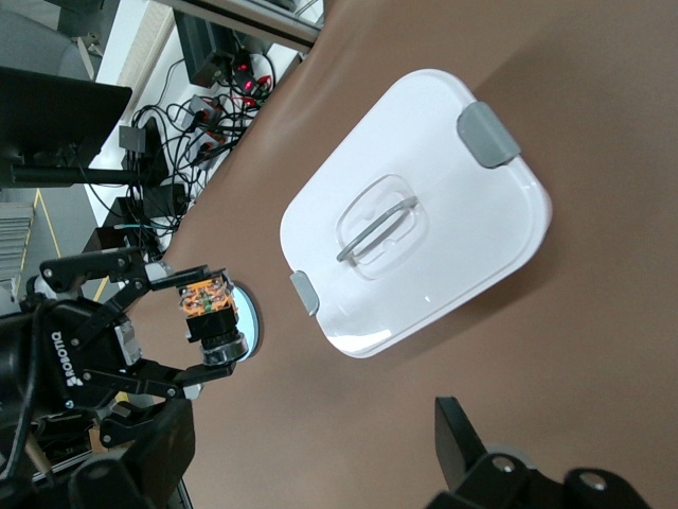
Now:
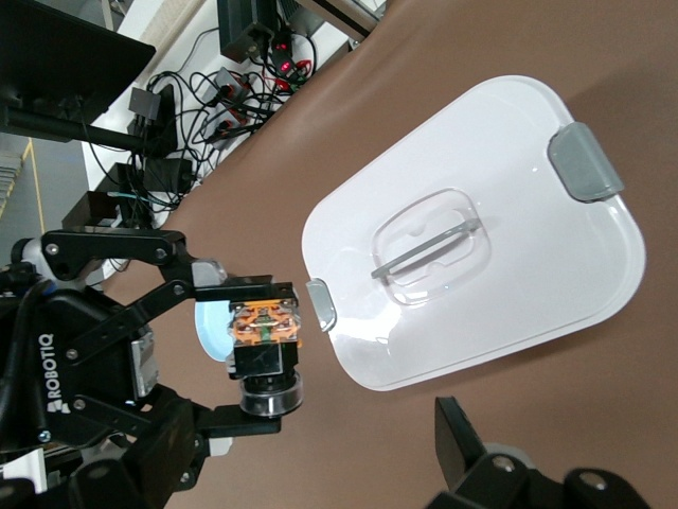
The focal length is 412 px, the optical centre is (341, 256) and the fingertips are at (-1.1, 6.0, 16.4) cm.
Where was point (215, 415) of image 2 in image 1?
[187, 372]
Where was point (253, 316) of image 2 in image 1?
[195, 294]
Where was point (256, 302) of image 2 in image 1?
[195, 284]
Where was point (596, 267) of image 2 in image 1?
[509, 222]
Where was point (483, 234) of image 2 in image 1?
[421, 209]
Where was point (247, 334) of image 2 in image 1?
[194, 308]
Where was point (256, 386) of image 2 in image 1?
[209, 344]
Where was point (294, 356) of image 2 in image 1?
[232, 319]
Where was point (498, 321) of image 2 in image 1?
[442, 281]
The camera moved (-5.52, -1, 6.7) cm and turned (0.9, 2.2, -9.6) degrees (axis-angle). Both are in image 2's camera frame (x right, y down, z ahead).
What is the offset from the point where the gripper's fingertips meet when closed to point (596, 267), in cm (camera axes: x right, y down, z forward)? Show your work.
Match in image 1: (509, 222)
Lens distortion: small
Without the rotation = (509, 222) rotated by (-0.9, -2.2, 9.6) degrees = (493, 256)
Parallax in x = 493 − 596 = -103 px
Pixels from centre = 493 − 341 = 152 px
Depth = (focal length × move right − pixels from centre × move ahead) / parallax = (412 × (-5.52) − 152 × 6.7) / (-103) = (-2274.24 − 1018.4) / (-103) = -3292.64 / (-103) = 32.0 cm
Right of the camera ≈ 20.1 cm
Down from the camera ≈ 0.9 cm
From the fingertips = (right, down, depth) − fingertips = (20.1, 0.9, 32.0) − (-1.1, 6.0, 16.4) = (21.2, -5.1, 15.6) cm
Between the fingers? no
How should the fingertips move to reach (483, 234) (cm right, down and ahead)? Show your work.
Match in image 1: (421, 209)
Lens distortion: small
Without the rotation = (421, 209) rotated by (-0.9, -2.2, 9.6) degrees = (411, 228)
Parallax in x = 411 − 483 = -72 px
Pixels from centre = 411 − 341 = 70 px
Depth = (focal length × move right − pixels from centre × move ahead) / parallax = (412 × (-5.52) − 70 × 6.7) / (-72) = (-2274.24 − 469) / (-72) = -2743.24 / (-72) = 38.1 cm
Right of the camera = (x − centre x) × depth / focal length = (483 − 341) × 38.1 / 412 = 13.1 cm
Down from the camera = (y − centre y) × depth / focal length = (234 − 256) × 38.1 / 412 = -2.0 cm
From the fingertips = (right, down, depth) − fingertips = (13.1, -2.0, 38.1) − (-1.1, 6.0, 16.4) = (14.2, -8.0, 21.7) cm
Between the fingers? no
